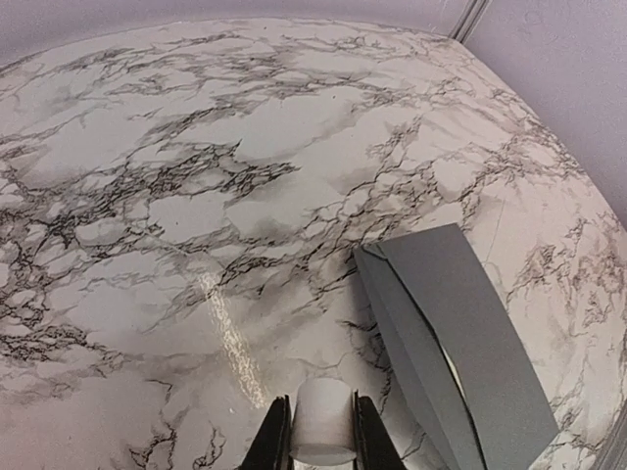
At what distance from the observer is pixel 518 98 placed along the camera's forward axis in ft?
1.789

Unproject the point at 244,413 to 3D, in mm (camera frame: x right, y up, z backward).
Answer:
(-43, -98, -168)

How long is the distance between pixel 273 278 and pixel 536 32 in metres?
0.747

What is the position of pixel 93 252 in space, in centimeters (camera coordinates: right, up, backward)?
(-15.4, -0.7, -19.0)

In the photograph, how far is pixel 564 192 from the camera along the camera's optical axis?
40.0 centimetres

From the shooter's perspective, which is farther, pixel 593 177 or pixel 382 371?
pixel 593 177

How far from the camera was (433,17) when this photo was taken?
59.2cm

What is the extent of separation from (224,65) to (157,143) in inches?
5.82

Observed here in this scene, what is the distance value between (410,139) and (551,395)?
29.4 cm

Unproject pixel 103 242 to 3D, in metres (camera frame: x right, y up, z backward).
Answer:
(-0.149, 0.000, -0.195)

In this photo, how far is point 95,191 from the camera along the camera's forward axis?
0.212m

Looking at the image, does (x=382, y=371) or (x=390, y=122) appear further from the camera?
(x=390, y=122)

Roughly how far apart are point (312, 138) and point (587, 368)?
366mm

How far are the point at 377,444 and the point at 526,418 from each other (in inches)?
8.86

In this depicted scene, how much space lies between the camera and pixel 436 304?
9.26 inches

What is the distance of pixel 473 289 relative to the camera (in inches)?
9.96

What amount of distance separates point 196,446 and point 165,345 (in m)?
0.063

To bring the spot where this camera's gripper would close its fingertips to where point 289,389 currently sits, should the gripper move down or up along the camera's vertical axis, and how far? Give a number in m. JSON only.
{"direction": "down", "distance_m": 0.034}

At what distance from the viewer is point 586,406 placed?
0.223m

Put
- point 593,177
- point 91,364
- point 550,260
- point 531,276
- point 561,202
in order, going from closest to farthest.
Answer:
point 91,364, point 531,276, point 550,260, point 561,202, point 593,177

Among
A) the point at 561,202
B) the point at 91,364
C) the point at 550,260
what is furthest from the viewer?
the point at 561,202

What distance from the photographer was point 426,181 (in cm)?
31.0

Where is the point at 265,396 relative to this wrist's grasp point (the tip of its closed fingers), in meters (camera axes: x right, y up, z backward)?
(-0.033, -0.036, -0.084)

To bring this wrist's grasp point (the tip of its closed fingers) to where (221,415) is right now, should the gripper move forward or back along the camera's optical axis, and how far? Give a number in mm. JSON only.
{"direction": "forward", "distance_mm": 71}

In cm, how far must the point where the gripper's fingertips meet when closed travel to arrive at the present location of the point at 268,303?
12.0

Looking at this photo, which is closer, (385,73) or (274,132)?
(274,132)

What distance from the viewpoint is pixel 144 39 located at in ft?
1.090
